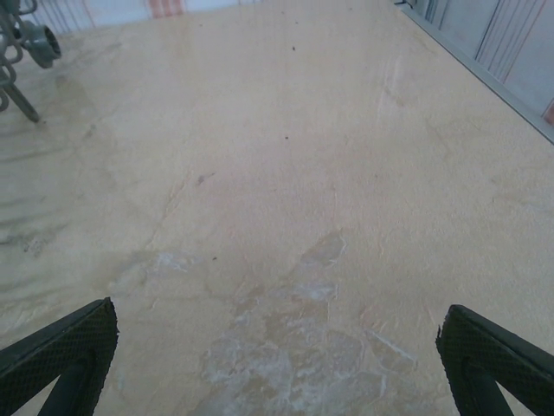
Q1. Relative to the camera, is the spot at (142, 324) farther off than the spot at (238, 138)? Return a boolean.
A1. false

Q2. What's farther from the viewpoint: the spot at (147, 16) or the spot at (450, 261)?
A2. spot at (147, 16)

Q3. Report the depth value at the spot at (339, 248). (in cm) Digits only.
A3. 17.3

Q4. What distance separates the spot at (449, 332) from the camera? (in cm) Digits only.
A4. 9.1

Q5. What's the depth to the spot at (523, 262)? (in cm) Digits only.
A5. 16.3

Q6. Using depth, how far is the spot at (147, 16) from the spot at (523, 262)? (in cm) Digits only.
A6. 43.3

